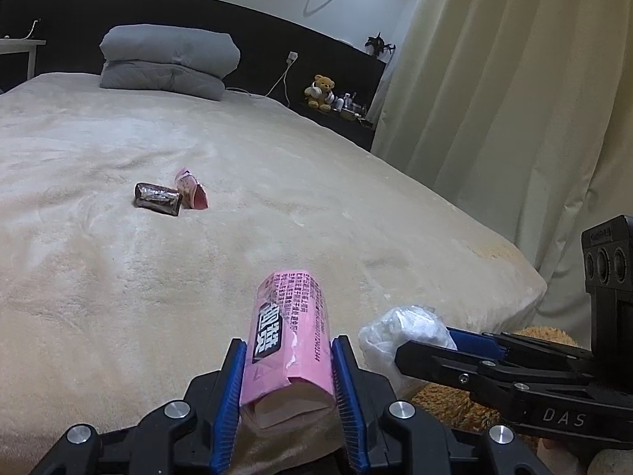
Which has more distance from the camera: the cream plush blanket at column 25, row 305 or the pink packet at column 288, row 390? cream plush blanket
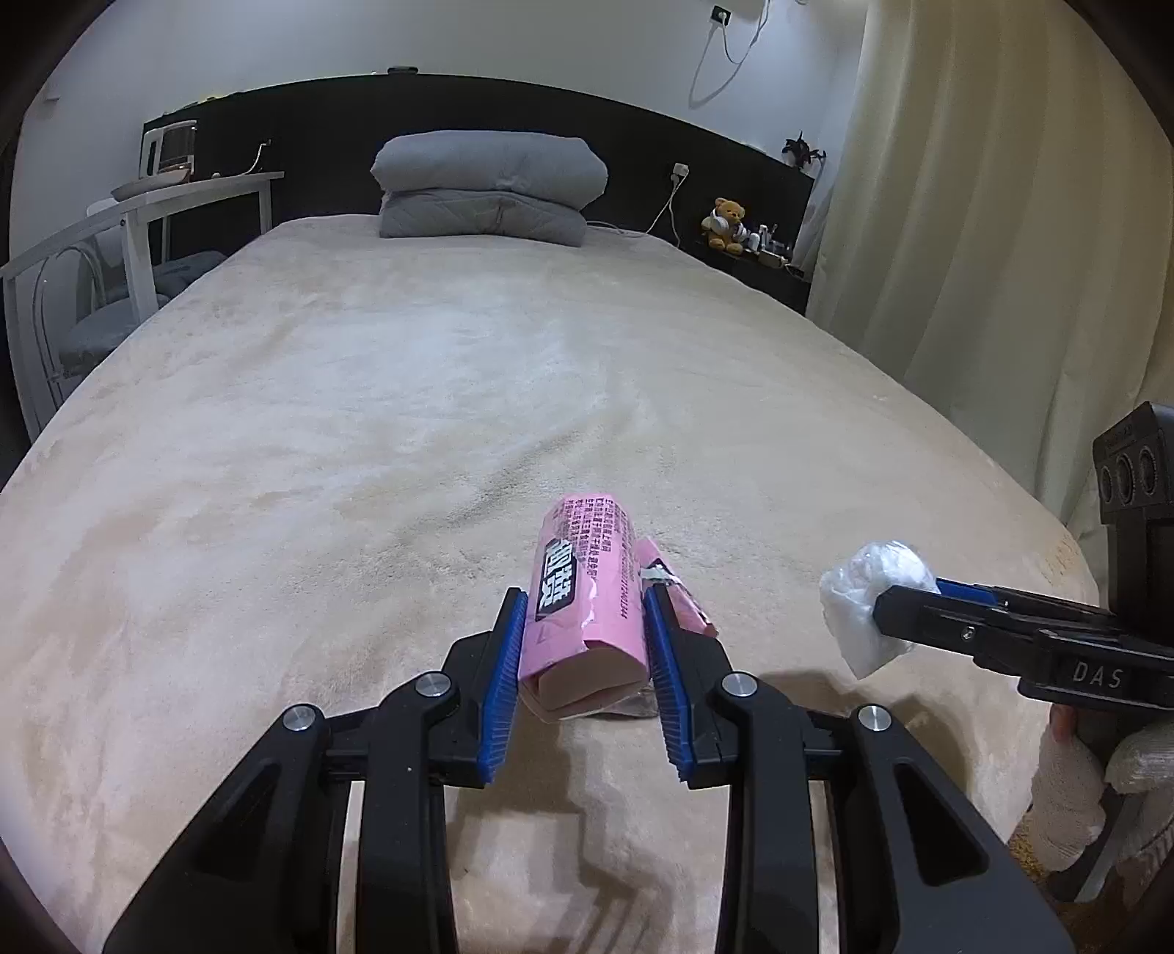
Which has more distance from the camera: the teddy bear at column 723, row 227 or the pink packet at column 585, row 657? teddy bear
